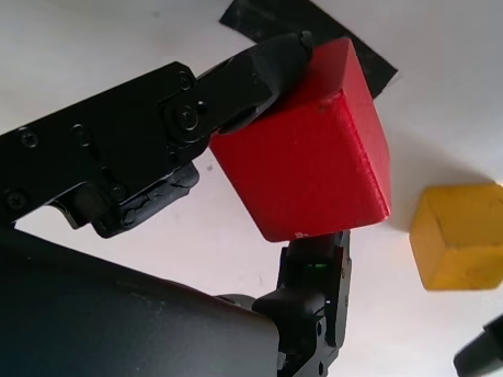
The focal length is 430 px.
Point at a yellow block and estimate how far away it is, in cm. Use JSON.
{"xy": [468, 238], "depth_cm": 23.7}
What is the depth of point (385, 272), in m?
0.33
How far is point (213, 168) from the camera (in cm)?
25.7
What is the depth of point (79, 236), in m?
0.31
